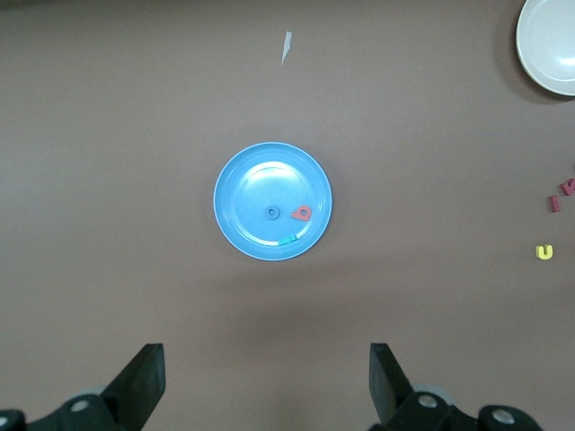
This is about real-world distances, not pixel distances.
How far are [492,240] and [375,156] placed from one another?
0.825 ft

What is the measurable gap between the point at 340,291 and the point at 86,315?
18.30 inches

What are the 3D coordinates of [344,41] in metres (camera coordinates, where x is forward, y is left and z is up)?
(0.575, -0.090, 0.296)

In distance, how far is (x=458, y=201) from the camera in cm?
59.5

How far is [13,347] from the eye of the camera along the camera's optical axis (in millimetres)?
642

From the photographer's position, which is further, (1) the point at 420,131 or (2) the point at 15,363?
(2) the point at 15,363

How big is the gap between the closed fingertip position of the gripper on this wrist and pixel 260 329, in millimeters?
483

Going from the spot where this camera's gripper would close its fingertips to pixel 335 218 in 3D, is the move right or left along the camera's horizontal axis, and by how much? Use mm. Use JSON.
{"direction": "right", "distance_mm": 89}

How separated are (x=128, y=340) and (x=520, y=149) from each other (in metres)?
0.769

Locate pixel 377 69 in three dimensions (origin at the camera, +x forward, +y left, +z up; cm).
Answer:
(57.8, -14.6, 25.0)

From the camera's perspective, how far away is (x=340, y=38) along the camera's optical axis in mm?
575

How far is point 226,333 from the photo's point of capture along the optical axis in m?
0.628

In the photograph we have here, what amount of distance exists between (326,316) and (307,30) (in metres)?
0.491

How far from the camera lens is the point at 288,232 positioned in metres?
0.602

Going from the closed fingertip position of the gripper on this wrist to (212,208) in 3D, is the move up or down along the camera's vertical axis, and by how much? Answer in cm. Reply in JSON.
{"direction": "up", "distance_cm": 8.1}

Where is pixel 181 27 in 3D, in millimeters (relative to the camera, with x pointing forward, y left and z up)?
(580, 184, 323)

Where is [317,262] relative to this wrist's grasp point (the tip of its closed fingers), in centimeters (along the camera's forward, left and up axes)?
(44.7, -5.8, -1.3)

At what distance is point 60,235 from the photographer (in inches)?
24.39

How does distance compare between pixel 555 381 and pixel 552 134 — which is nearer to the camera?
pixel 552 134

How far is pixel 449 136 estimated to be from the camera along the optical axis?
58.5 centimetres

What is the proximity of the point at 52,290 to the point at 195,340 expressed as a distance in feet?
0.908

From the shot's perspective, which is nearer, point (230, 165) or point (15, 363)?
point (230, 165)

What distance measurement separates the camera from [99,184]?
1.997 ft

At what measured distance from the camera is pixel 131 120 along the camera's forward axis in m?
0.597

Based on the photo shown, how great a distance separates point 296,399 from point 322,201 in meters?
0.366
